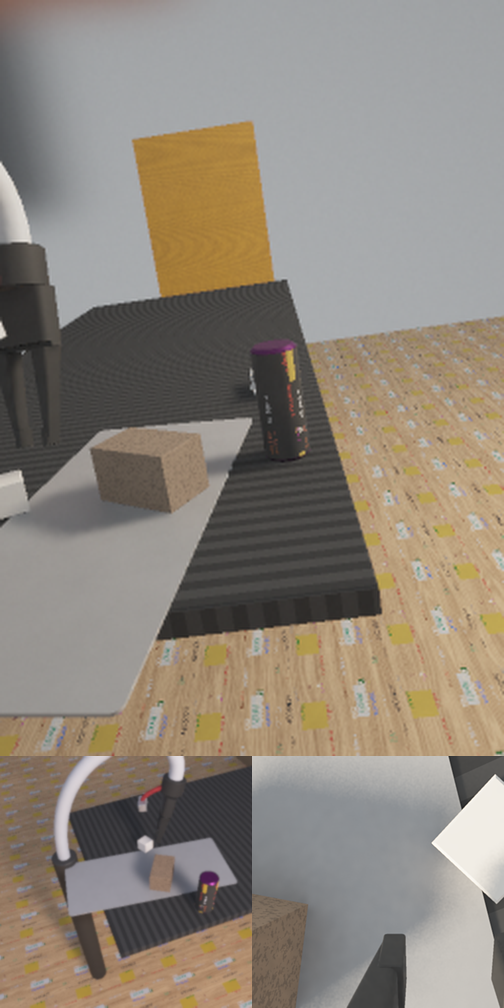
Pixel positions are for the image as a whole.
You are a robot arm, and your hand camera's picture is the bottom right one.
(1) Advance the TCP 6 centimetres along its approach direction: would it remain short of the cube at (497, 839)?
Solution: no
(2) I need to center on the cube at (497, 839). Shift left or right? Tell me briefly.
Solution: Right, no doubt.
